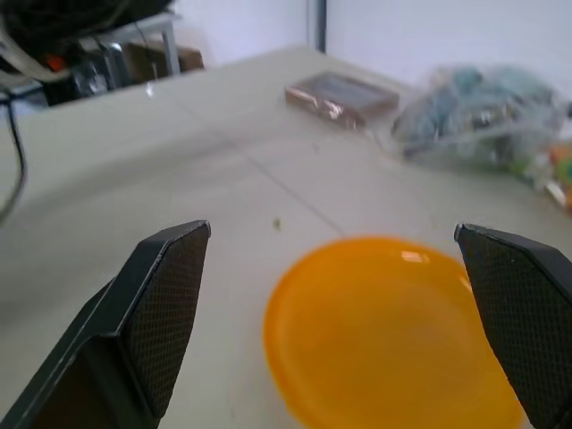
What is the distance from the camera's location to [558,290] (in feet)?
0.208

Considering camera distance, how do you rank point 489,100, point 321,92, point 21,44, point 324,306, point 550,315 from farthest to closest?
1. point 321,92
2. point 489,100
3. point 324,306
4. point 21,44
5. point 550,315

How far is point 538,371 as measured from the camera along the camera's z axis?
69 mm

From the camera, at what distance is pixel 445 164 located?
476mm

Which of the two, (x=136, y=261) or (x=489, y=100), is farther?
(x=489, y=100)

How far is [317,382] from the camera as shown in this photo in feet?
0.862

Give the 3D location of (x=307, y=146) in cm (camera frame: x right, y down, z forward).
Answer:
(4.2, -10.7, 54.9)

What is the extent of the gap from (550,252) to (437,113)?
0.416m

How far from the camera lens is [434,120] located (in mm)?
441

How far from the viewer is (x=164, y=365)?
0.069 metres

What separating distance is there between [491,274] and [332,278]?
0.259 m

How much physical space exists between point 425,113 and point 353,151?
119mm

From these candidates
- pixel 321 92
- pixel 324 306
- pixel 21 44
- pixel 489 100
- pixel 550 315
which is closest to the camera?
pixel 550 315

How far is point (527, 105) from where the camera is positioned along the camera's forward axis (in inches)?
15.74

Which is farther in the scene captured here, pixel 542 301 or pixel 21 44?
pixel 21 44

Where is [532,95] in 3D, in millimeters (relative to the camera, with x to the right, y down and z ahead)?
(296, -141, 410)

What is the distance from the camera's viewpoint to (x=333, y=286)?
0.334 metres

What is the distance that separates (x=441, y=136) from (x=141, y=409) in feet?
1.491

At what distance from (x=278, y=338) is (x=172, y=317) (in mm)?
226

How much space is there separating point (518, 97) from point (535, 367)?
1.436 ft

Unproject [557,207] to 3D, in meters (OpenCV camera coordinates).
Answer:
(0.341, -0.008, 0.429)

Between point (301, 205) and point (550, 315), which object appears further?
point (301, 205)

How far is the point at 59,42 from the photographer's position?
0.833ft
